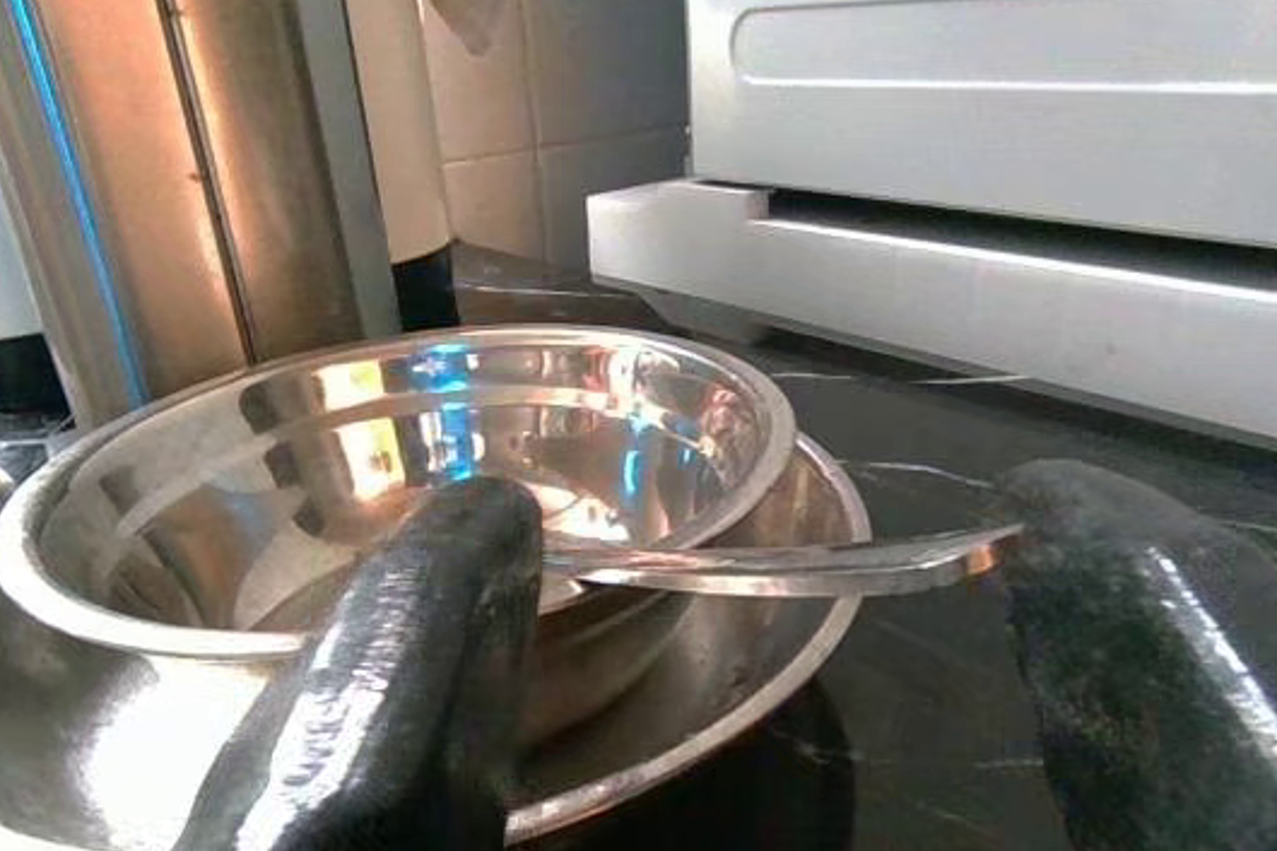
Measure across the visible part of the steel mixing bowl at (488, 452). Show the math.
True size ≈ 13.6 cm
Opposite edges: (1, 585), (766, 378)
Apparent size = √((766 - 1)² + (585 - 378)²) = 793 px
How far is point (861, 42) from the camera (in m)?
0.38
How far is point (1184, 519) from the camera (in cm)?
7.6
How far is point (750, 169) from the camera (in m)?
0.45
